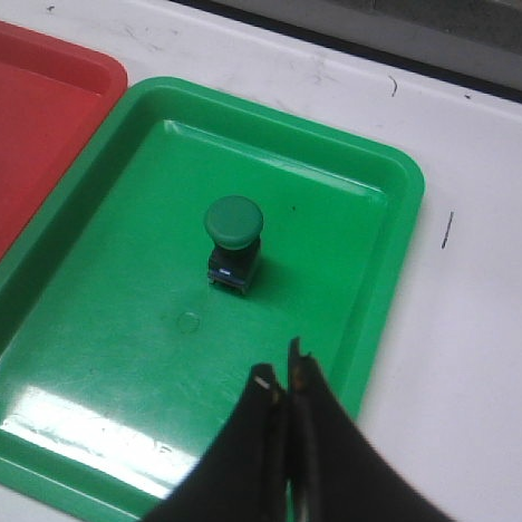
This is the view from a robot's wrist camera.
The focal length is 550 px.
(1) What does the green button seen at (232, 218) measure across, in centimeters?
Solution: About 3.6 cm.
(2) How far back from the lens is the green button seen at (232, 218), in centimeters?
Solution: About 35.0 cm.
